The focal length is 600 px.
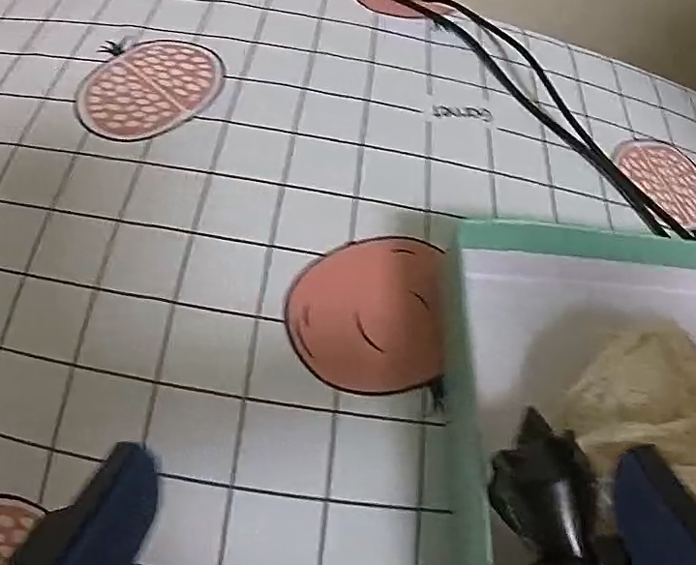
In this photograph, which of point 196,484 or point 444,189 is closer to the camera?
point 196,484

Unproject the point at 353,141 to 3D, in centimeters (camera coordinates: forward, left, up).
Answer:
(25.1, -0.2, 6.0)

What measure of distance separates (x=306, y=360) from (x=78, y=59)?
7.27 inches

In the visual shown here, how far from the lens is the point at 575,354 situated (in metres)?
0.210

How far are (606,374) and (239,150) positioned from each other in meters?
0.164

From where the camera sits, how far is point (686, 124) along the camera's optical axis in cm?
31.2

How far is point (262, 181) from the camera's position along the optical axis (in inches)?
9.14

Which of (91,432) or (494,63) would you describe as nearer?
(91,432)

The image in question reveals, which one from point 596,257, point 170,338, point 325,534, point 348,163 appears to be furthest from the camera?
point 348,163

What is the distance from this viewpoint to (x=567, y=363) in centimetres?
20.7

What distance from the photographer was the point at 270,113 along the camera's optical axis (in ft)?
0.826

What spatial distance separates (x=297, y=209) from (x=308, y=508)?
4.39 inches

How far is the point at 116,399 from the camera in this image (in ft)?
0.586

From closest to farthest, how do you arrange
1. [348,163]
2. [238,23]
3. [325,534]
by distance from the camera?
[325,534], [348,163], [238,23]

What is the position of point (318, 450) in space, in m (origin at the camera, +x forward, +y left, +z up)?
(0.182, 0.009, -0.053)

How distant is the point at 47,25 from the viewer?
262mm

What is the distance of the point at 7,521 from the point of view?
0.497ft

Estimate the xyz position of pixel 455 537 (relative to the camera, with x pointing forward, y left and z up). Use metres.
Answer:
(0.169, -0.032, -0.078)

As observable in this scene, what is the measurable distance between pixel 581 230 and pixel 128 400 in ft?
0.549

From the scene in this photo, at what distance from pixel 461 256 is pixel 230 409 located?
0.088m

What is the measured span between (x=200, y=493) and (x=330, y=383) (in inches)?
2.19

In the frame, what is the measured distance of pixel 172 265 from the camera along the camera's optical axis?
0.207 meters

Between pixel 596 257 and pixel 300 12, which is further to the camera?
pixel 300 12
